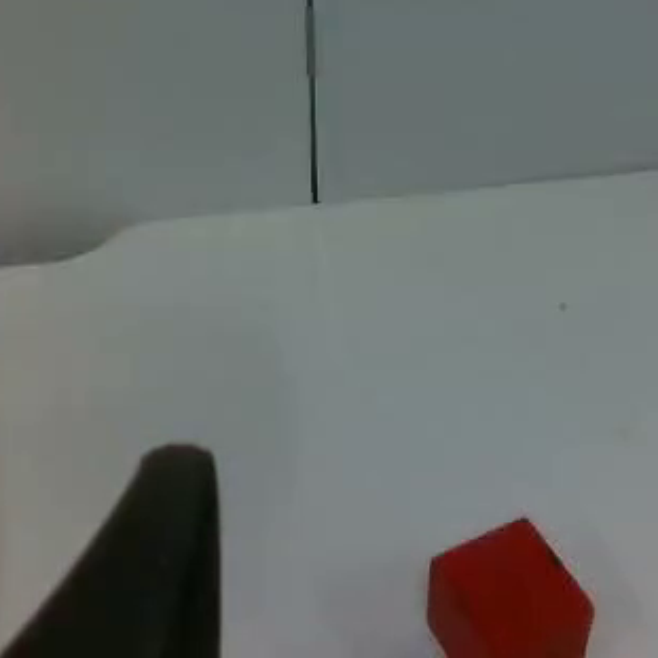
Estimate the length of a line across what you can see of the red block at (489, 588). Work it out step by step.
True size: about 6.5 cm
Endpoints: (428, 588), (580, 588)
Size in pixels = 580 - 428 = 152 px
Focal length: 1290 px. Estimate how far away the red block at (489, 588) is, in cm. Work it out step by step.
Distance = focal length * true size / size in pixels = 1290 * 6.5 / 152 = 55.2 cm
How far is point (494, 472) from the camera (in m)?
0.647
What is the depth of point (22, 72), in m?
0.733
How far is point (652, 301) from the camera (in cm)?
74.2
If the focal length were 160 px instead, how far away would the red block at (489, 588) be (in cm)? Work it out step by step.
Distance = focal length * true size / size in pixels = 160 * 6.5 / 152 = 6.8 cm
